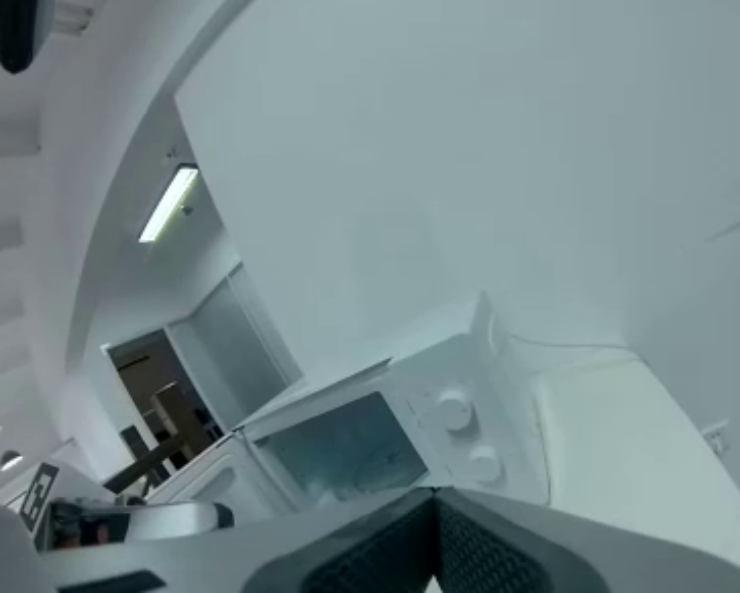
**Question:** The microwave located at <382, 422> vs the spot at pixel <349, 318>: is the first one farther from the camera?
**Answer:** No.

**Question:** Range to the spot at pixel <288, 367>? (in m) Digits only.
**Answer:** 3.812

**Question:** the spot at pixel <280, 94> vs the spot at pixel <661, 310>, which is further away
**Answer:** spot at pixel <280, 94>

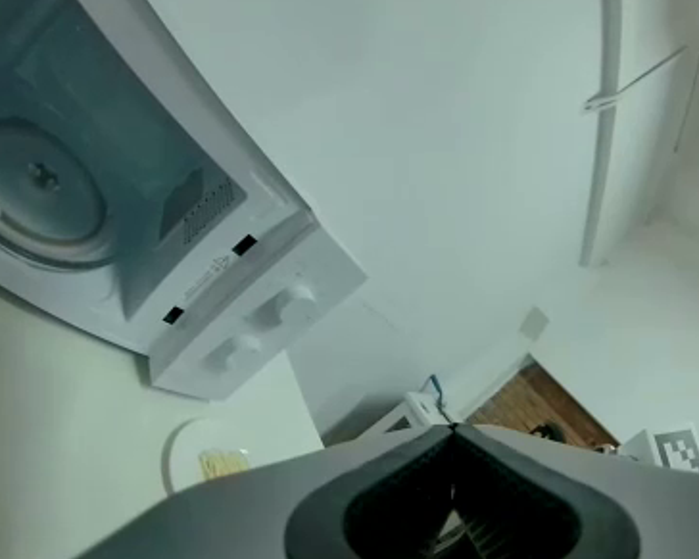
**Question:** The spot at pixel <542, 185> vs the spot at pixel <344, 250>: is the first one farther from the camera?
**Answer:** Yes.

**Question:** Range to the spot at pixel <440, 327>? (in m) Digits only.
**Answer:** 1.312

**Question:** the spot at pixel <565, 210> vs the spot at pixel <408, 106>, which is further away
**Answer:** spot at pixel <565, 210>

